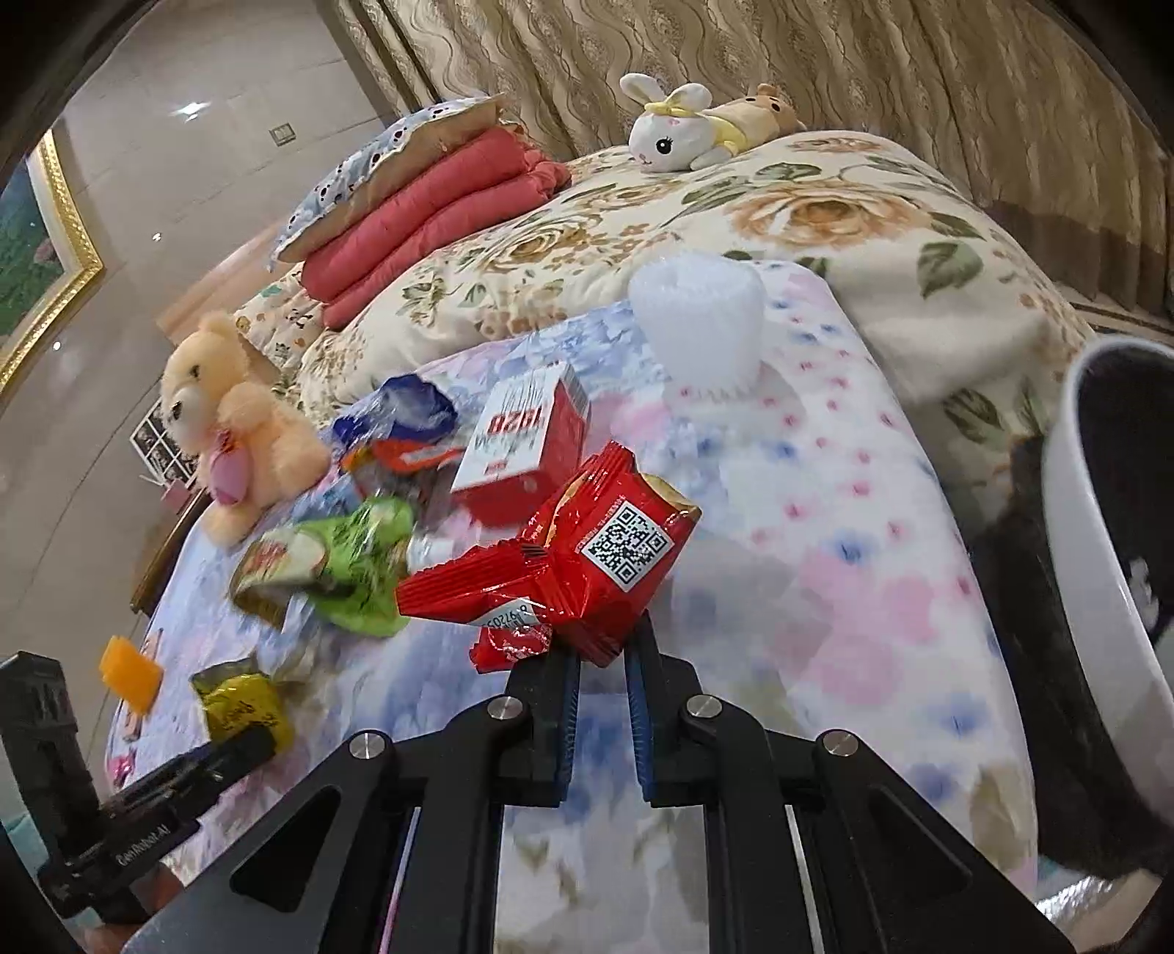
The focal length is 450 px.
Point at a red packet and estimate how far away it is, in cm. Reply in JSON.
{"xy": [588, 561], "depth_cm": 10.0}
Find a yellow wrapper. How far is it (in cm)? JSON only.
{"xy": [238, 697], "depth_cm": 13.9}
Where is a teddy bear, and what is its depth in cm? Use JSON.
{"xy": [258, 452], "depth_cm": 33.5}
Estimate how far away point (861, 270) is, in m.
0.263
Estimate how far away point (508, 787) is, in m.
0.064
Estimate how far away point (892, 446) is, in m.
0.150
